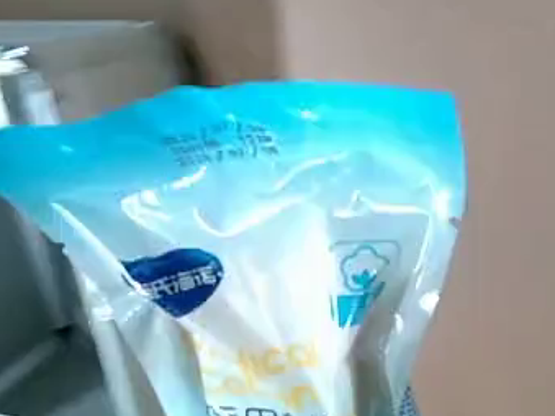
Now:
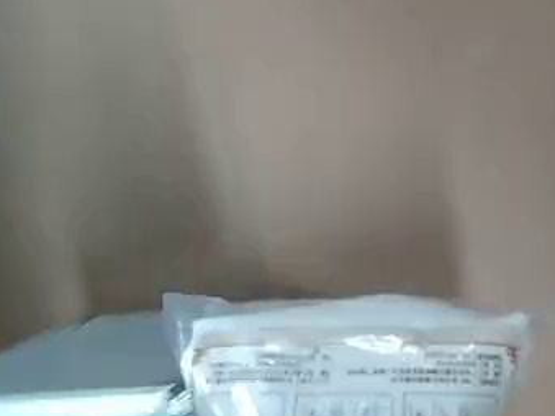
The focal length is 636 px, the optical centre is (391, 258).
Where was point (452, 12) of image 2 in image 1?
out of view
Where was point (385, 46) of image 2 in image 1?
out of view
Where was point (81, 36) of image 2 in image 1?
out of view
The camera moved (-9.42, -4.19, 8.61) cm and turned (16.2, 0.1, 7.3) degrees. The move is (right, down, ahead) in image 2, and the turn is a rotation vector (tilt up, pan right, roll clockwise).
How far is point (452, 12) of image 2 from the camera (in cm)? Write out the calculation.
Same point in image 1: out of view, so can't triangulate
Estimated depth ≈ 26.5 cm
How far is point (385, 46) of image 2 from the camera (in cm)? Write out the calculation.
Same point in image 1: out of view, so can't triangulate
Estimated depth ≈ 27.4 cm
